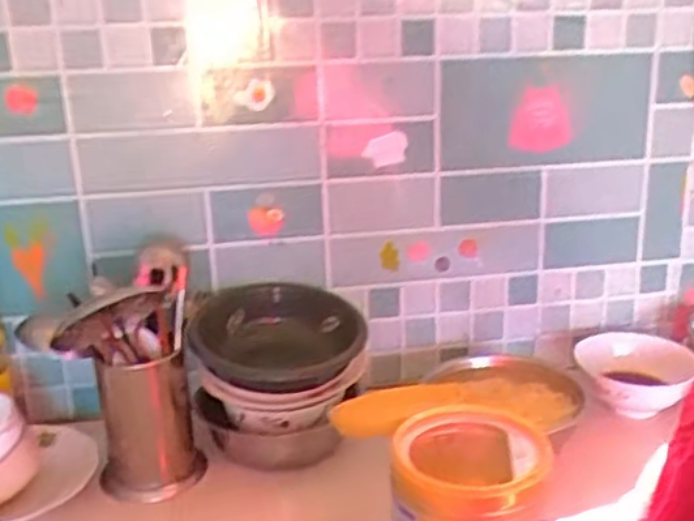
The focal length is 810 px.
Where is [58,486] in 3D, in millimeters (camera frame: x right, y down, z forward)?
(-314, 246, 897)

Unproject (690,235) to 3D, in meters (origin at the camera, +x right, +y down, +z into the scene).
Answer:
(0.451, -0.032, 1.039)

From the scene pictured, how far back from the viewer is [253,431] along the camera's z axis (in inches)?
35.52

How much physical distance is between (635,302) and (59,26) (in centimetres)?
82.5

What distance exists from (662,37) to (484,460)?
542 mm

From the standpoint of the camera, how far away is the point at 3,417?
2.959 ft

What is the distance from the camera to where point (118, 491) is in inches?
35.99

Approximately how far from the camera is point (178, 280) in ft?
2.805

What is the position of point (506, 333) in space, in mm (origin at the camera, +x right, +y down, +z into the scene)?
(211, 96, 1055)

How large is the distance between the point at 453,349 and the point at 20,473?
0.530m

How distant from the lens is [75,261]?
1001mm

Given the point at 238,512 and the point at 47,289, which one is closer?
the point at 238,512

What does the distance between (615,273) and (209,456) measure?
0.563 metres

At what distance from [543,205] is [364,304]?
0.832 ft

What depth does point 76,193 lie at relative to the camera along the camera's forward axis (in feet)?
3.294

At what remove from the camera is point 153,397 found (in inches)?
35.00

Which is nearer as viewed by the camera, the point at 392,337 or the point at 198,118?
the point at 198,118

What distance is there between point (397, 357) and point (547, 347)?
8.02 inches

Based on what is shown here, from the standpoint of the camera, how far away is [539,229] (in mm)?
1008

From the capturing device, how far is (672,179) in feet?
3.303
